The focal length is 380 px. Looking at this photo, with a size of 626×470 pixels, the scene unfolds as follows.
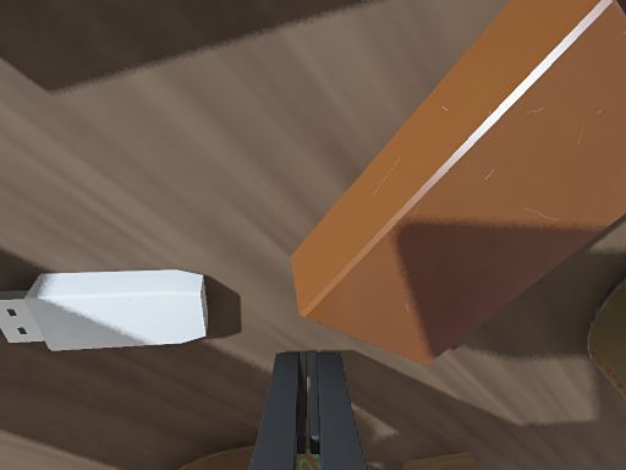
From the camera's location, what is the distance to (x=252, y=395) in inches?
5.01

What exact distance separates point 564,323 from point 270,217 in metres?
0.107

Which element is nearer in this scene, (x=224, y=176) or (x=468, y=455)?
(x=224, y=176)

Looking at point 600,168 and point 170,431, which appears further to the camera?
point 170,431

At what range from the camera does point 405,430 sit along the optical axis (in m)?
0.157

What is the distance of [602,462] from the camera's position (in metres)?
0.211

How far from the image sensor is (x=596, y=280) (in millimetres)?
116

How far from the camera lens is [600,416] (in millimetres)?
175

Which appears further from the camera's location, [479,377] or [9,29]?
[479,377]

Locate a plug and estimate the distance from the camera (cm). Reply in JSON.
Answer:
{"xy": [106, 310], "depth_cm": 8.5}

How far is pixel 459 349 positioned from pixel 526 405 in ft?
0.197

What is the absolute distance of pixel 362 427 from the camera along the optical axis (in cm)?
15.0

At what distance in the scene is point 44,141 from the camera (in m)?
0.070

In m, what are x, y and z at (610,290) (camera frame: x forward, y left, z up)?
(0.116, -0.090, -0.017)

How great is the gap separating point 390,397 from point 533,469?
0.418ft

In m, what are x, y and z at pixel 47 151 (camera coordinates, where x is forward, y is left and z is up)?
(0.071, 0.049, 0.016)

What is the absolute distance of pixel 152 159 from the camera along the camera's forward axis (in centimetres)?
7.5

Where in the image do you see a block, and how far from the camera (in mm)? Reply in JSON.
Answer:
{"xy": [479, 184], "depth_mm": 64}

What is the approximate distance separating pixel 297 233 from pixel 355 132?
0.027 metres
